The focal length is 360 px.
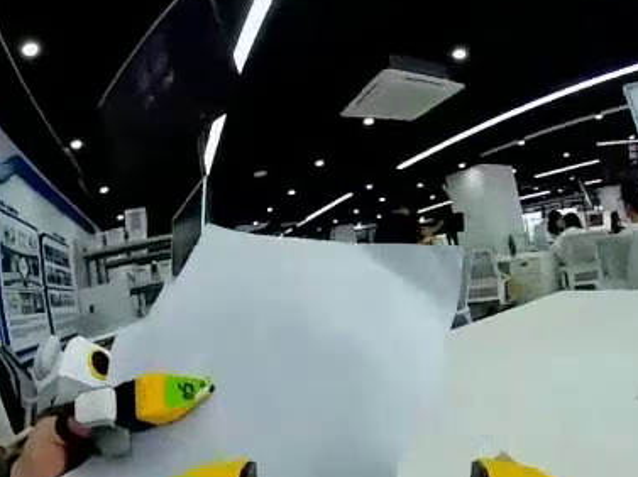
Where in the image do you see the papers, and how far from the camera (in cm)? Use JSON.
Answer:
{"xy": [303, 401], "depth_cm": 17.5}

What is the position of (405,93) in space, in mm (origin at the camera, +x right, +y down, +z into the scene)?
(778, -1426, 3186)

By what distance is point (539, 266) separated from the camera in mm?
2892

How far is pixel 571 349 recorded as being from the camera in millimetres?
392

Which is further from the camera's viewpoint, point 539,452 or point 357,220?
point 357,220

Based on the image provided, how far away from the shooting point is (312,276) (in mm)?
220

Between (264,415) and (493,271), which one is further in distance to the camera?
(493,271)

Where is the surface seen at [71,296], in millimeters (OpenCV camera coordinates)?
(-2947, 519, 3455)

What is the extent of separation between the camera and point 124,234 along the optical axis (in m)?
4.47

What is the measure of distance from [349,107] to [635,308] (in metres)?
3.24

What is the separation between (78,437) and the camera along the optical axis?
18.6 centimetres

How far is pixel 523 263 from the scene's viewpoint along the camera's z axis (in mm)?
3072

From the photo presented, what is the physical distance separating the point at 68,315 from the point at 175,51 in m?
3.72

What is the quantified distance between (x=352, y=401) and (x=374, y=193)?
5.37 m

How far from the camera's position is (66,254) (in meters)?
3.54

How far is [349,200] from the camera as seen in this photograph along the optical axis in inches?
216.78

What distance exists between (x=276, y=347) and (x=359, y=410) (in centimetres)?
6.1
